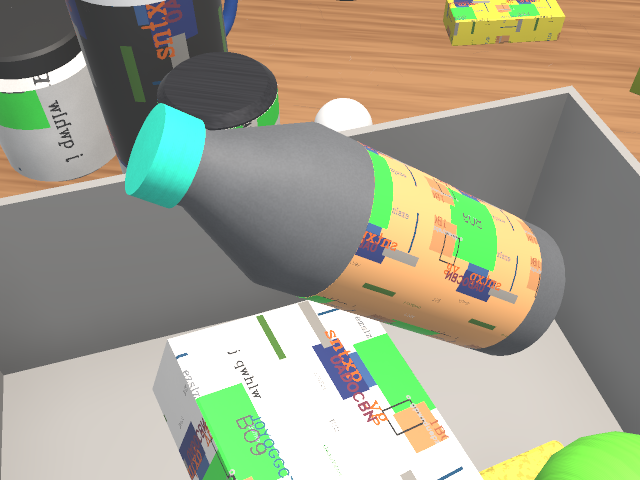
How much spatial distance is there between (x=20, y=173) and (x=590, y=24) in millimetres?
463

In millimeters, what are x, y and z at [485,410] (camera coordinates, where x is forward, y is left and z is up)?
(327, -82, -85)

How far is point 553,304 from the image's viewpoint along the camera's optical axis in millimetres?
258

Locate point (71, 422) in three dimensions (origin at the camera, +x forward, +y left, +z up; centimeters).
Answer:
(32.5, 12.3, -9.0)

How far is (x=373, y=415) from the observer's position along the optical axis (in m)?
0.234

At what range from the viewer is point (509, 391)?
0.333 metres

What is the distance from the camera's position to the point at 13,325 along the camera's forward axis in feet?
1.032

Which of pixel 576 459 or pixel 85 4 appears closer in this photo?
pixel 576 459

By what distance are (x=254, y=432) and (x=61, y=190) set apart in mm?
127

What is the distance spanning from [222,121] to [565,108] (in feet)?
0.523

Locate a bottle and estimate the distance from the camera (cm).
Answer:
(354, 229), 20.8 cm

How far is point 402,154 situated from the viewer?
301 mm

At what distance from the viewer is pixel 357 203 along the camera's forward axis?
8.18 inches

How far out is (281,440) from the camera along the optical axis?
0.709 feet

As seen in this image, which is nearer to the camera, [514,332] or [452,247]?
[452,247]

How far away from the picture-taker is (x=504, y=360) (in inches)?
13.57

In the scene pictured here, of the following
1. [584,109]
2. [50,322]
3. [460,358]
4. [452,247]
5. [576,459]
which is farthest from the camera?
[460,358]

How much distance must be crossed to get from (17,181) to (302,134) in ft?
0.982
